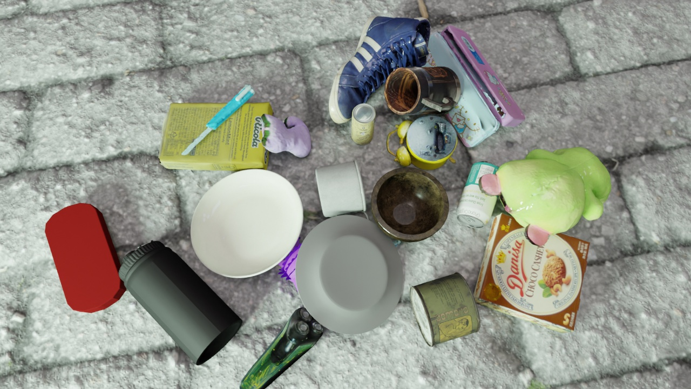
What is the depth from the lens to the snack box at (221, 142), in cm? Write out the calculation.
Opposite edges: (159, 151), (267, 151)
Real size parallel to the image plane ~ 18.4 cm
Apparent size = 267 - 159 = 108 px
Focal length ~ 500 px
Distance = focal length * real size / apparent size = 500 * 18.4 / 108 = 85.2 cm
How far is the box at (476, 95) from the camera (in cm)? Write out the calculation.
Opposite edges: (435, 32), (493, 133)
Real size parallel to the image plane ~ 20.9 cm
Apparent size = sqrt((493 - 435)**2 + (133 - 32)**2) = 116 px
Distance = focal length * real size / apparent size = 500 * 20.9 / 116 = 90.1 cm
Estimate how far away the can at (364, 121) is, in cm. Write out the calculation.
Opposite edges: (365, 103), (359, 145)
Real size parallel to the image plane ~ 7.1 cm
Apparent size = sqrt((365 - 359)**2 + (145 - 103)**2) = 42 px
Distance = focal length * real size / apparent size = 500 * 7.1 / 42 = 84.5 cm
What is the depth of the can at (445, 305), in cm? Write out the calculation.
Opposite edges: (435, 279), (455, 338)
Real size parallel to the image plane ~ 9.1 cm
Apparent size = sqrt((455 - 435)**2 + (338 - 279)**2) = 62 px
Distance = focal length * real size / apparent size = 500 * 9.1 / 62 = 73.4 cm
